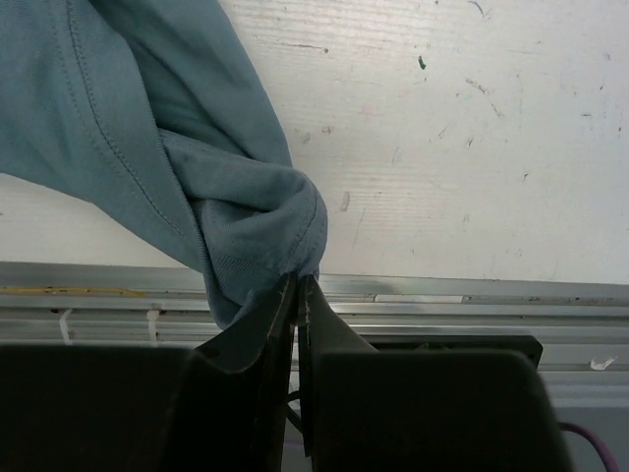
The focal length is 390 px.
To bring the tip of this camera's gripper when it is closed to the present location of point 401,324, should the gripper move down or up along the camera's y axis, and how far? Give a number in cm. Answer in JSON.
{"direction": "down", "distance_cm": 5.4}

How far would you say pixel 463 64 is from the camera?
24.5 centimetres

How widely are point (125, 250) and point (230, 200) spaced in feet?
0.44

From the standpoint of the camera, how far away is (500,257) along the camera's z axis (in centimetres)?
29.9

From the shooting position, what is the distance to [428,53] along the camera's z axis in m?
0.24

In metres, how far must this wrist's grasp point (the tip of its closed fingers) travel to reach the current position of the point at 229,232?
0.04

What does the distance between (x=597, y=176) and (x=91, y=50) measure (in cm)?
33.3

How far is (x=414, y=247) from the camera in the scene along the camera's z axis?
11.47 inches

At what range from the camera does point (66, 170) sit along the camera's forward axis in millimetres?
197

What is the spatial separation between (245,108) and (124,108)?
0.199 feet

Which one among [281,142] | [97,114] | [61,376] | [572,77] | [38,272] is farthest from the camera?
[38,272]

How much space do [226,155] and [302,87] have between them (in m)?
0.08

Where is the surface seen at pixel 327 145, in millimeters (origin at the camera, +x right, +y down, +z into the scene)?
(9, -65, 259)

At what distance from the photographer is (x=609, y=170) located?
0.914ft

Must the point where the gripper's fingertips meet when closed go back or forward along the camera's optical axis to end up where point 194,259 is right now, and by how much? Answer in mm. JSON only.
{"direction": "forward", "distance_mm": 40}

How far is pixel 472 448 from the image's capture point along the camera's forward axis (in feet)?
0.10

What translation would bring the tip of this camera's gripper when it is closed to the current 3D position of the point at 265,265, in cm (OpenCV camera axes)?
(-1.4, -0.7, 1.4)

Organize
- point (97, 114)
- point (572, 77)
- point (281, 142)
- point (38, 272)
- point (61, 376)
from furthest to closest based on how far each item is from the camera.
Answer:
point (38, 272)
point (572, 77)
point (281, 142)
point (97, 114)
point (61, 376)

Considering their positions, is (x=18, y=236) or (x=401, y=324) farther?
(x=401, y=324)

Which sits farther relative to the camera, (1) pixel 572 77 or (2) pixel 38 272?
(2) pixel 38 272

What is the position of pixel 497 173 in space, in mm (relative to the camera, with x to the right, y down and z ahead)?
(131, -49, 274)

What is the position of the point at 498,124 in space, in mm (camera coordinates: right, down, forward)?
(126, -80, 261)

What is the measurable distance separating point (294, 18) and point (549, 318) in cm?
31.0

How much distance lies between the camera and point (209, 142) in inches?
8.62

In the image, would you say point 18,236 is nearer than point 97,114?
No

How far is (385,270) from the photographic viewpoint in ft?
0.97

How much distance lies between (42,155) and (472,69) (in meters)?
0.26
